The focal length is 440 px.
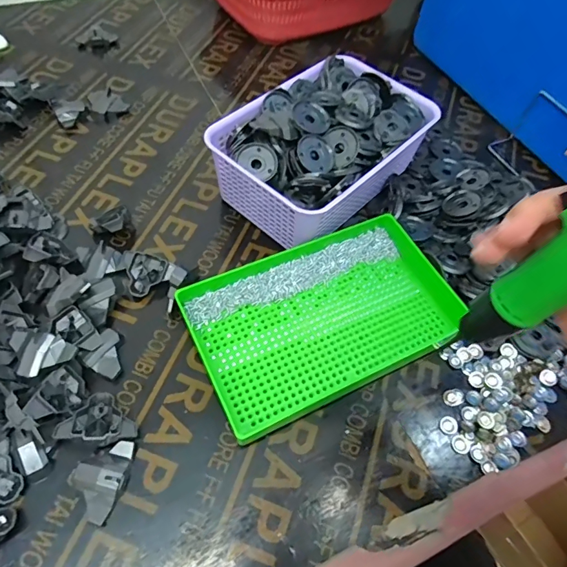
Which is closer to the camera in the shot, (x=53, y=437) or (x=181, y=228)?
(x=53, y=437)

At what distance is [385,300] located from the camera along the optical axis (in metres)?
0.45

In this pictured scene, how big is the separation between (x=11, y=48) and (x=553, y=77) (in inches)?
28.97

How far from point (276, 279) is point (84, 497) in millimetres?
244

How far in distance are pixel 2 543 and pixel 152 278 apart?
9.58 inches

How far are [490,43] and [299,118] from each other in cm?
32.6

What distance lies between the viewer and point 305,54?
696mm

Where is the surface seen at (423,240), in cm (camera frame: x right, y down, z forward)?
(15.4, -4.7, 47.9)

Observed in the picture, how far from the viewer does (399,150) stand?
18.49 inches

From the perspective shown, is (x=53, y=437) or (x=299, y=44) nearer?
(x=53, y=437)

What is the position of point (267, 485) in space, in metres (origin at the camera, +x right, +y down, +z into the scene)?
(-0.013, 0.164, 0.354)

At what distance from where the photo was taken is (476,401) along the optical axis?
40.0 centimetres

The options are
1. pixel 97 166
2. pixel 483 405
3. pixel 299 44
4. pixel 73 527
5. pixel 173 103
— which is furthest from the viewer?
pixel 299 44

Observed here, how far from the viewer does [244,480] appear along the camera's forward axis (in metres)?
0.35

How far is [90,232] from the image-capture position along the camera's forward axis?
0.48m

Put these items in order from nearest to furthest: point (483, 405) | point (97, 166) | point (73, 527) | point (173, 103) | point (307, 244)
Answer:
point (73, 527)
point (483, 405)
point (307, 244)
point (97, 166)
point (173, 103)

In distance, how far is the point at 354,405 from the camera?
39.5 cm

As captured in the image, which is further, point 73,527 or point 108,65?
point 108,65

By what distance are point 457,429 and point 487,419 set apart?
0.096ft

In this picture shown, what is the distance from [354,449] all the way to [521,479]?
140 mm

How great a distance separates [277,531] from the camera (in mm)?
338

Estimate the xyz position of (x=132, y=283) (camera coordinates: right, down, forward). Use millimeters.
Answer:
(-152, 0, 438)

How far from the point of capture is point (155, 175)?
53.1 cm
